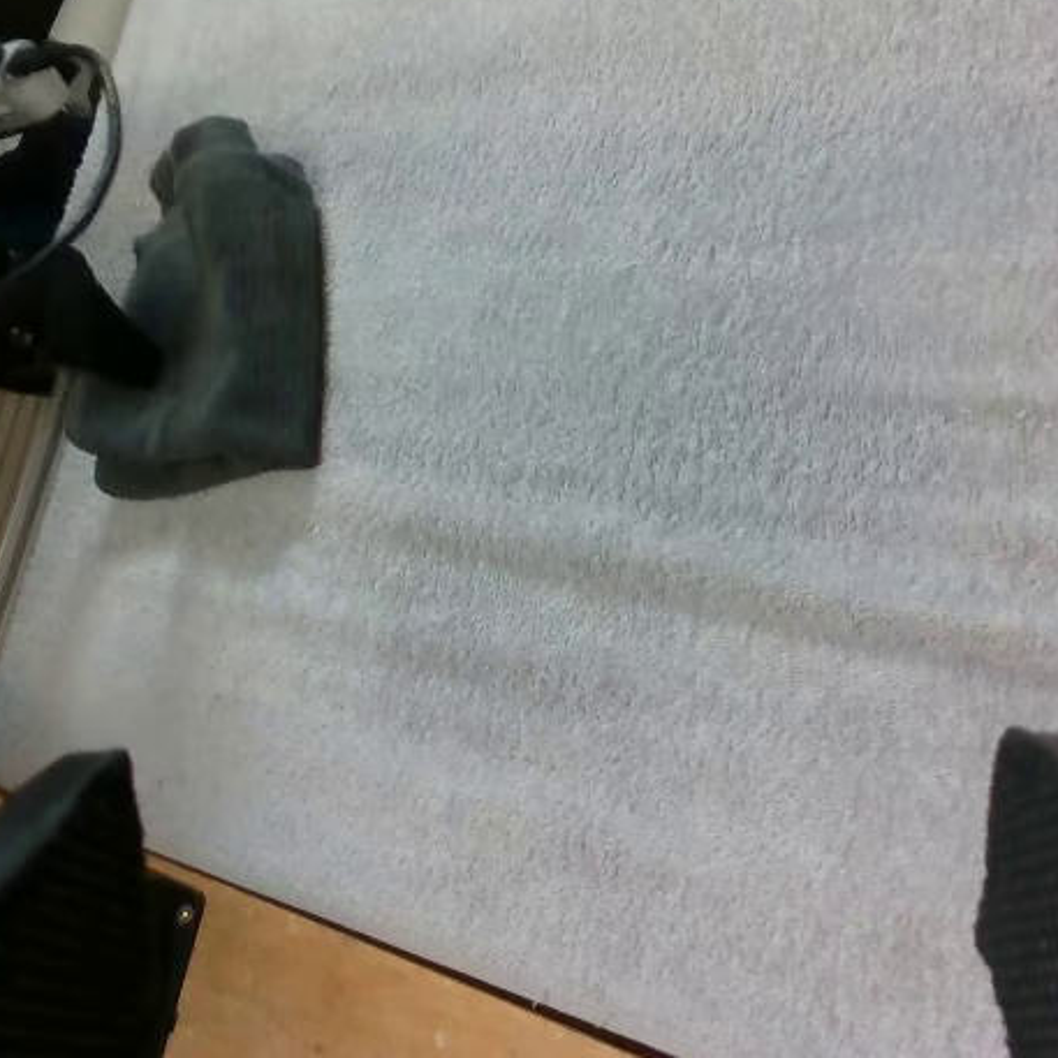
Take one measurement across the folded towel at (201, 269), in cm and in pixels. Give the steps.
Real size ~ 16.6 cm
Edges: (191, 490), (208, 118)
Size in pixels = sqrt((208 - 191)**2 + (490 - 118)**2) = 372 px
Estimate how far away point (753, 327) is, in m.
0.419
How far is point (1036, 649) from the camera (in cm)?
34.3
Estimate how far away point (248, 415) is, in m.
0.547
